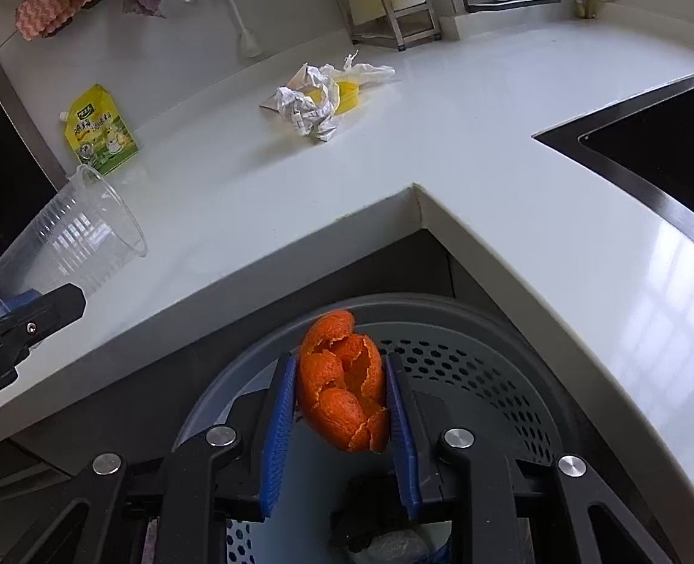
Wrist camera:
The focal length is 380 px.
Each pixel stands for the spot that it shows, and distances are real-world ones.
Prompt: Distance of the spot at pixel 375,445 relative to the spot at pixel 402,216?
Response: about 16.8 cm

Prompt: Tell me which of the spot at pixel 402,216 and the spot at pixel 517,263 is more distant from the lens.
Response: the spot at pixel 402,216

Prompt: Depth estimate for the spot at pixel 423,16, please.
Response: about 47.8 cm

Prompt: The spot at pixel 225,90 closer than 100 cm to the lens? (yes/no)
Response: yes

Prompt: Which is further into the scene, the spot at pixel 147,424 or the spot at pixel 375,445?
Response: the spot at pixel 147,424

